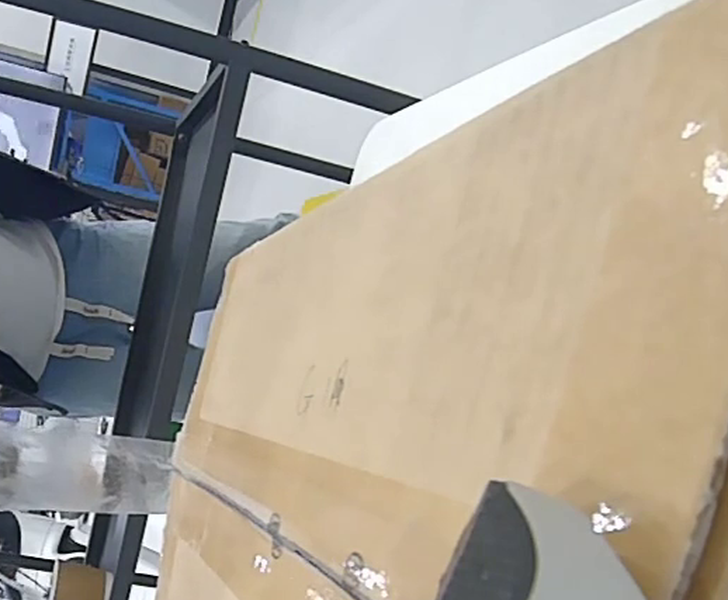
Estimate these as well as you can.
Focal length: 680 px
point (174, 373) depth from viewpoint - 78.9 cm.
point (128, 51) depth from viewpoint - 340.0 cm.
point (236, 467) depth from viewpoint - 26.3 cm.
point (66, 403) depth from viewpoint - 109.0 cm.
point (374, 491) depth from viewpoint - 16.8 cm.
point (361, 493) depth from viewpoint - 17.2 cm.
